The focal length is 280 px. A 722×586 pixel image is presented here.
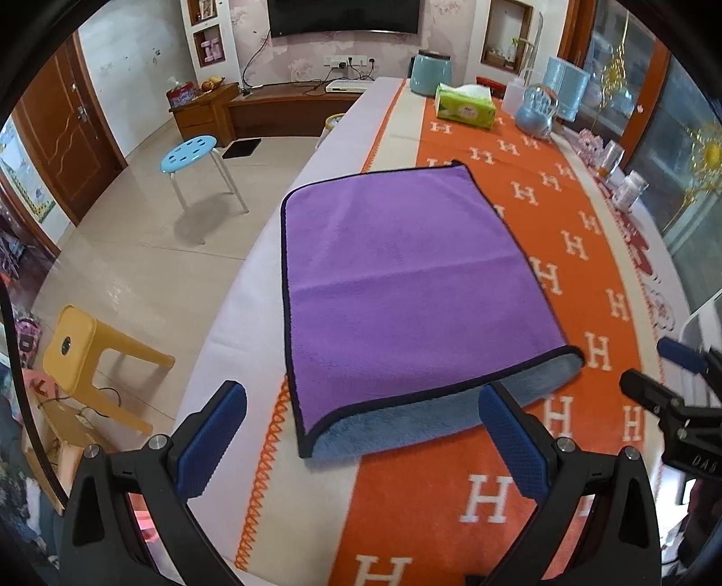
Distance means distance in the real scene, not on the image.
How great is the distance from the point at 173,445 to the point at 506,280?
0.326 m

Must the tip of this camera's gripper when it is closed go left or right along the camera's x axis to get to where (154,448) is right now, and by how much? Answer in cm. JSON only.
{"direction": "left", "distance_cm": 6.3}

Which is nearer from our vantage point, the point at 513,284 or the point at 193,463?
the point at 193,463

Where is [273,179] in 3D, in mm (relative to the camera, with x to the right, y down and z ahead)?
(-541, -797, 1582)

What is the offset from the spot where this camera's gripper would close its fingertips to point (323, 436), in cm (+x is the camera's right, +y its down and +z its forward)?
(-2.7, 6.5, 6.2)

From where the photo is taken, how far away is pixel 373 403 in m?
0.207

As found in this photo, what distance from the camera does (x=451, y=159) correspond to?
0.414 metres

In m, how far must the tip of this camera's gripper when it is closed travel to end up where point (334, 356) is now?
0.115

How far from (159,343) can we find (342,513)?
50.22 inches

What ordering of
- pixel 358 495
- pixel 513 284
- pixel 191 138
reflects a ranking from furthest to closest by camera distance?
pixel 191 138, pixel 513 284, pixel 358 495

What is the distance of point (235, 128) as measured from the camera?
6.029 feet

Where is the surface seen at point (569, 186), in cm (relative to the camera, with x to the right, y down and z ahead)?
(43.7, -24.6, 41.4)

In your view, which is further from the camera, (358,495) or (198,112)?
(198,112)

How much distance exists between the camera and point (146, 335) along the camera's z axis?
1071 millimetres

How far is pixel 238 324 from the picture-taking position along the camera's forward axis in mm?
264

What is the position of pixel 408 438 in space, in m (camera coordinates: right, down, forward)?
(0.040, 0.108, 0.203)

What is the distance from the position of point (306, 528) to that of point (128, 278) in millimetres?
1739

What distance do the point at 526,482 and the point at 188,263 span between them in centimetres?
156.8

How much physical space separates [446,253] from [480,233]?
0.065 metres

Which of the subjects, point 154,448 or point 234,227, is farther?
point 234,227

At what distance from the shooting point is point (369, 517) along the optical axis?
7.03 inches

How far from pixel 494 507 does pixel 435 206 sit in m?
0.353

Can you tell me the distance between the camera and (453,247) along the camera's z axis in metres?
0.308

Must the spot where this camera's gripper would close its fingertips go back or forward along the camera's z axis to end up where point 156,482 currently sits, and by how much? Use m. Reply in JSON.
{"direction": "back", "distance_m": 0.083}

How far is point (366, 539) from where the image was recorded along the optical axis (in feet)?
0.550

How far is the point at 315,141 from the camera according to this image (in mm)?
1830

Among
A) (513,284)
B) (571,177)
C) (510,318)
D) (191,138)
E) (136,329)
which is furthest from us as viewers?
(191,138)
